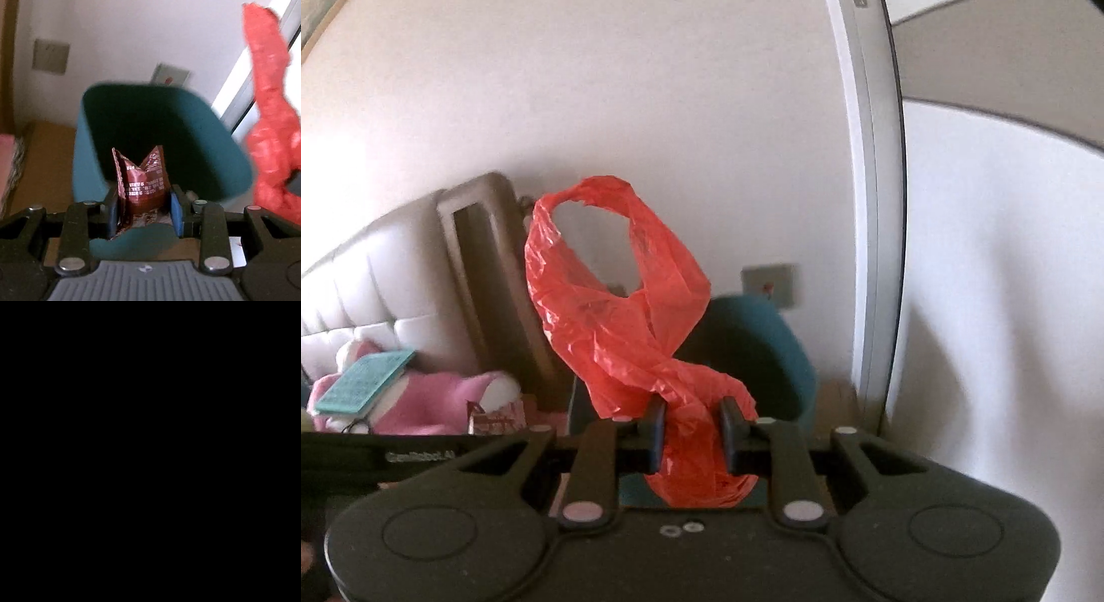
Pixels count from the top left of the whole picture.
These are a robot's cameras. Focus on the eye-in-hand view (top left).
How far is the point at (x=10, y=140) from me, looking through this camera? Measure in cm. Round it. 48 centimeters
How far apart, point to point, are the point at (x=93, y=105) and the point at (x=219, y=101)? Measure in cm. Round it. 39 centimeters
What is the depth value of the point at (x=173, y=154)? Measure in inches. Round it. 19 inches
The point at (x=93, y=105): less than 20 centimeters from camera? No
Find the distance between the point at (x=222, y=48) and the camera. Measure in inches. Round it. 20 inches
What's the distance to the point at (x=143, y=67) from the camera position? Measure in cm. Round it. 53 centimeters
